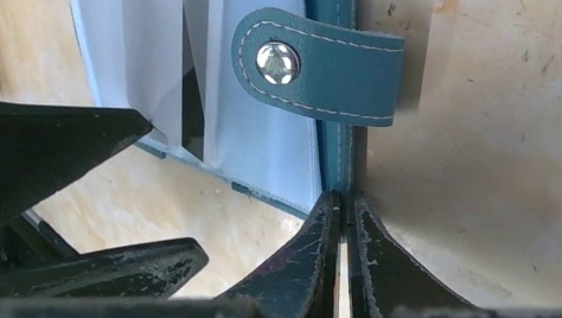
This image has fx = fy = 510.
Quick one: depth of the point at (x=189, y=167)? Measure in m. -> 0.216
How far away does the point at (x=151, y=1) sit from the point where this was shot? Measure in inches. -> 7.2
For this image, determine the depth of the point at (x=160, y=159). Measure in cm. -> 23.3
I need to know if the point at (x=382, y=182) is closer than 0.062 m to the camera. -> no
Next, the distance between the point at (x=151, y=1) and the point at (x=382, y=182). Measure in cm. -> 10.4
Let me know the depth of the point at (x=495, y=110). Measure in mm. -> 110
